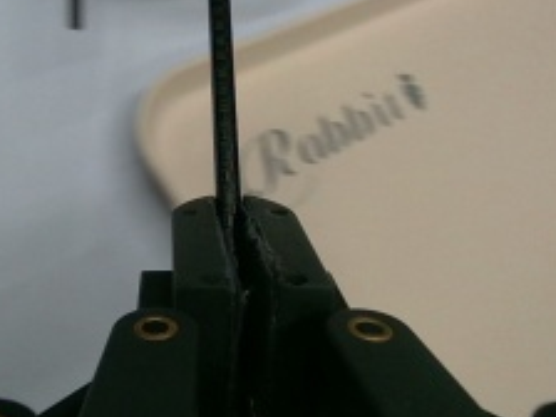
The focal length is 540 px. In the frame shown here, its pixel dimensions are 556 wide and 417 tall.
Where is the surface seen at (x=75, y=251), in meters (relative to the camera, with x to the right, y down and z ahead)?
(-0.070, 0.015, 0.177)

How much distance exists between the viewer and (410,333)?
75mm

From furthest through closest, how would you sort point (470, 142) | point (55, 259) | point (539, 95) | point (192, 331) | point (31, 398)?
point (539, 95), point (470, 142), point (55, 259), point (31, 398), point (192, 331)

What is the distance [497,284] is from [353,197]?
6.1cm

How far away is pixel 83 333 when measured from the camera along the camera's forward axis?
165 mm

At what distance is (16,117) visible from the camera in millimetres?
196

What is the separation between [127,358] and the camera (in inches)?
2.49

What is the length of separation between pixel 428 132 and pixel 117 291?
148 mm

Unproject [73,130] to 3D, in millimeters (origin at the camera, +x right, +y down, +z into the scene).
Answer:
(-80, -31, 200)

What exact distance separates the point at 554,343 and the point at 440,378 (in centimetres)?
16.6

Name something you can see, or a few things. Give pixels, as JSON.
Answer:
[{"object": "chopstick", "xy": [219, 60]}]

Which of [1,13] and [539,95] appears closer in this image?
[1,13]

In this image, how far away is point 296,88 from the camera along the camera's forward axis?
0.778 ft

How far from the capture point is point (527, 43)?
0.959 ft

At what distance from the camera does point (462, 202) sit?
23.1 centimetres

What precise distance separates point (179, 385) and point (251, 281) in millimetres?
30

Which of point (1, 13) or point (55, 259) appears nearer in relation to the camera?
point (55, 259)

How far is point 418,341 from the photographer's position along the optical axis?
0.242 feet
